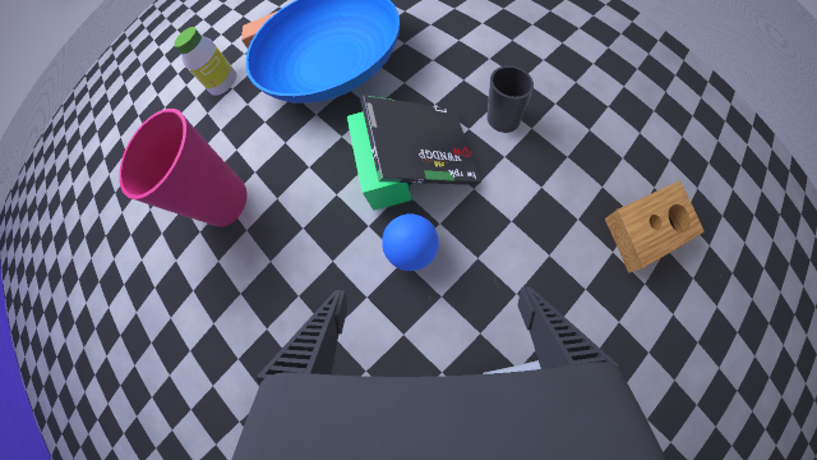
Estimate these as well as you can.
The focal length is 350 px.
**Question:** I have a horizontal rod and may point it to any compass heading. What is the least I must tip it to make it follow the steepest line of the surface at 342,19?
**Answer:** 38°

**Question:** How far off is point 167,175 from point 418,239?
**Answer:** 7.2 inches

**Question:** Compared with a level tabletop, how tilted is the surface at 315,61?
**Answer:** 0°

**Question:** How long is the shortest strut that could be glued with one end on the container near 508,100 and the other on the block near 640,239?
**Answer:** 4.4 inches

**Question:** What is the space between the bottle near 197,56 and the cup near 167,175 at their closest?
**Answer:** 4.6 inches

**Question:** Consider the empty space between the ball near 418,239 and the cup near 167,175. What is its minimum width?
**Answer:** 5.7 inches

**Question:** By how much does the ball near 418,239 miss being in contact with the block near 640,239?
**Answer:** 5.8 inches

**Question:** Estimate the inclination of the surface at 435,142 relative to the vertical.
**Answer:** 54°

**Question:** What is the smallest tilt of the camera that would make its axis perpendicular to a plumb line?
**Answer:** 73°

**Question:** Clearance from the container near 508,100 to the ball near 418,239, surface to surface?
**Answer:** 4.3 inches

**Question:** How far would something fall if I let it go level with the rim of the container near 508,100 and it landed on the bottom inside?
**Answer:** 2.0 inches

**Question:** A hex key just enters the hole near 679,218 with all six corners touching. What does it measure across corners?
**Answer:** 1.0 inches

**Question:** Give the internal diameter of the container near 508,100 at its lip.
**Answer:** 1.2 inches

